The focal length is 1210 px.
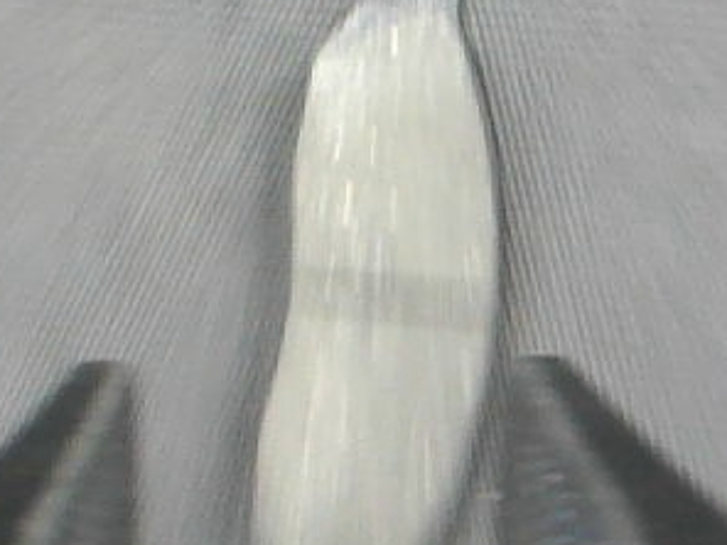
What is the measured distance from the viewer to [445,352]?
0.199 m

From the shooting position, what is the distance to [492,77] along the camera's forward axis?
212 mm

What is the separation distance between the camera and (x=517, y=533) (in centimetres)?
11.4

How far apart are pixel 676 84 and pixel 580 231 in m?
0.030

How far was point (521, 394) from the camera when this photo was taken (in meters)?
0.111

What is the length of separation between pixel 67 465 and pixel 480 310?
112mm

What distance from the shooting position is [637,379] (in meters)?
0.209

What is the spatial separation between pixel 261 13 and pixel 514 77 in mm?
47

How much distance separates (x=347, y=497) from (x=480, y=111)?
0.066 meters

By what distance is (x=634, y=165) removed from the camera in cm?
20.9

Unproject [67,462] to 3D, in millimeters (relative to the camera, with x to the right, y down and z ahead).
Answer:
(-23, 15, 95)

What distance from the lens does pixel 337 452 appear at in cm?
20.0

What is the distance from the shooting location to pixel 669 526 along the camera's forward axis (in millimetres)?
88

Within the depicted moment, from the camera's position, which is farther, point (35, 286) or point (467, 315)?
point (35, 286)

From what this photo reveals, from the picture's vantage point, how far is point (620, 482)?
3.71 inches

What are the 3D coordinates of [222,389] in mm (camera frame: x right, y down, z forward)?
(-25, 20, 216)

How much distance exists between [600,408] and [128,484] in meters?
0.043

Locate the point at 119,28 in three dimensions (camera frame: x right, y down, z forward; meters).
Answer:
(-0.045, -0.045, 0.220)

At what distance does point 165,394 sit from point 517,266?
0.215ft
